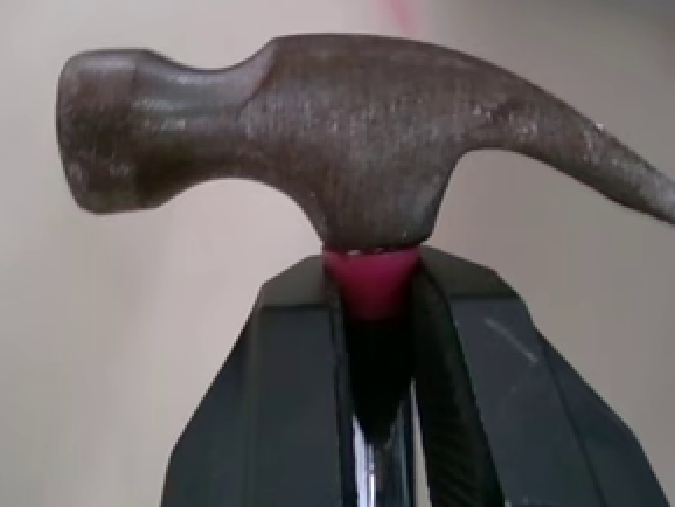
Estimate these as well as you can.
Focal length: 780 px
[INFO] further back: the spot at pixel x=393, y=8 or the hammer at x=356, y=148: The spot at pixel x=393, y=8
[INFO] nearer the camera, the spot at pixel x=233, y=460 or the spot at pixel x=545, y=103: The spot at pixel x=233, y=460
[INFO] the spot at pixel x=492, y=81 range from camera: 9.0 cm
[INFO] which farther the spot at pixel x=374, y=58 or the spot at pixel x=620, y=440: The spot at pixel x=374, y=58
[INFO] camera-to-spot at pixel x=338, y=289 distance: 8.8 cm
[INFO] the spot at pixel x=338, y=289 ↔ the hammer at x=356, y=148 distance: 1.6 cm
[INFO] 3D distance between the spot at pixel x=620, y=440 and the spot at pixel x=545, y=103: 4.1 cm
